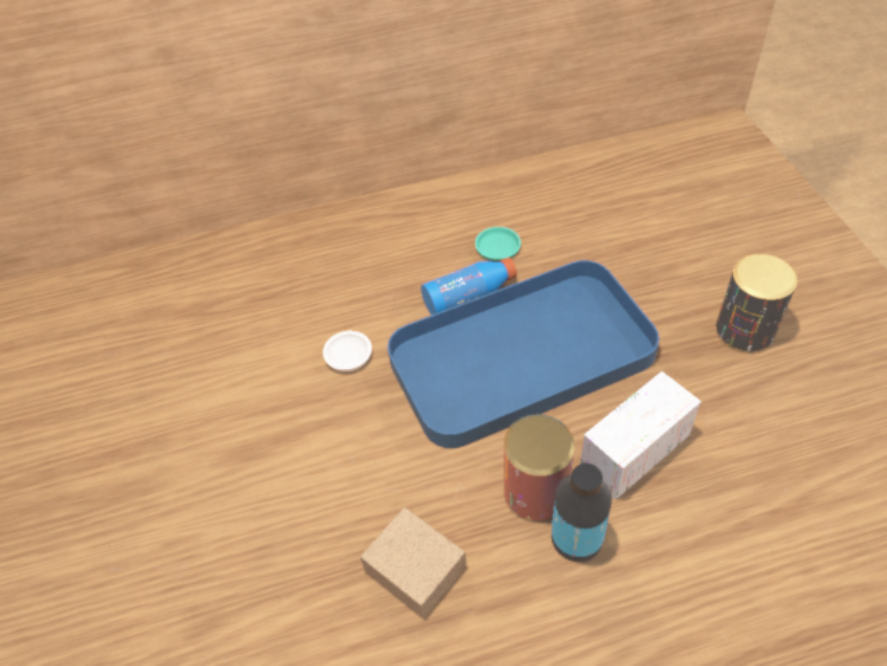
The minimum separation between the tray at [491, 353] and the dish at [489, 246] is 6.7 cm.
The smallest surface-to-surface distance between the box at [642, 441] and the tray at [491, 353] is 5.0 cm.
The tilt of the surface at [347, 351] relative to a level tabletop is 1°.
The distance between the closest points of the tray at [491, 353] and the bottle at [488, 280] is 0.6 cm.
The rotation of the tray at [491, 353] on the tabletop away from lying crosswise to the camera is 24°.
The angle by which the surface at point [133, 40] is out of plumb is 0°.
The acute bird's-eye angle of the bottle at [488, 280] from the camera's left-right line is 26°.
